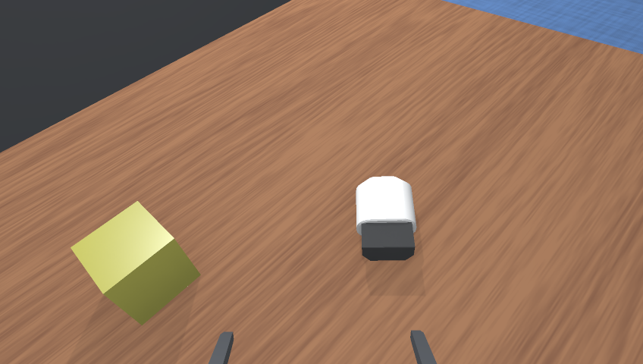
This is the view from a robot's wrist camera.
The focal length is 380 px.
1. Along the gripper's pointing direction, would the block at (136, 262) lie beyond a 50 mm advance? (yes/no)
No
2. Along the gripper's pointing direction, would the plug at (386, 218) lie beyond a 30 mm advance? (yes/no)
Yes
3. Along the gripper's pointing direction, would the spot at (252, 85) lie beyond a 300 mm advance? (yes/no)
No
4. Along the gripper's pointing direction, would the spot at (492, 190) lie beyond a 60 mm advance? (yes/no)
Yes
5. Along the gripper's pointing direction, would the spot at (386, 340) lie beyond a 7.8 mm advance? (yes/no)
Yes
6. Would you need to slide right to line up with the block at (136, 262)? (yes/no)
No
